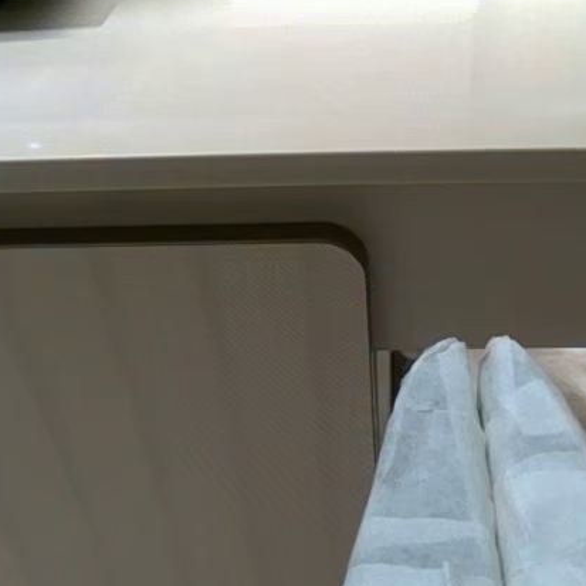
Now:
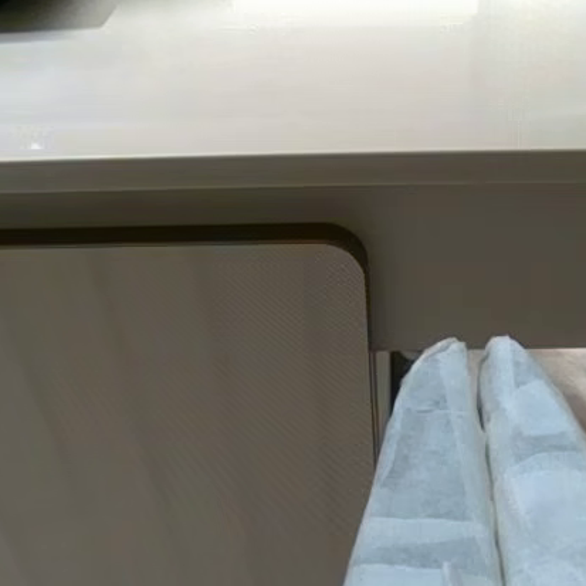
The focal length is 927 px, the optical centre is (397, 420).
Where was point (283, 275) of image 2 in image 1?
[283, 275]
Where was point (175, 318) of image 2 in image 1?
[175, 317]
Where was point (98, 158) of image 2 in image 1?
[98, 157]
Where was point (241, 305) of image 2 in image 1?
[242, 305]
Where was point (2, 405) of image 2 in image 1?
[2, 404]
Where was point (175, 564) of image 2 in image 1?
[175, 563]
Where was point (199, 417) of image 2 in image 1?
[199, 417]
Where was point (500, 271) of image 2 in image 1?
[501, 270]
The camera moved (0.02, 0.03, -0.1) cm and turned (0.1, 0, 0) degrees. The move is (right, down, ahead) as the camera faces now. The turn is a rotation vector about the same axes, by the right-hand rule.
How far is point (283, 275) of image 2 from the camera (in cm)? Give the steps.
In image 1: (283, 275)
Lens distortion: small
With the camera's turn undone = (283, 275) rotated by (-0.1, 0, 0) degrees = (283, 277)
Shift in y = 277 - 275 = 2 px, too small to triangulate
Depth ≈ 38.5 cm
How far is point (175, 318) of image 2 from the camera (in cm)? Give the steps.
In image 1: (175, 317)
Lens distortion: small
With the camera's turn undone = (175, 317) rotated by (-0.1, 0, 0) degrees = (175, 319)
Shift in y = 319 - 318 = 1 px, too small to triangulate
Depth ≈ 39.9 cm
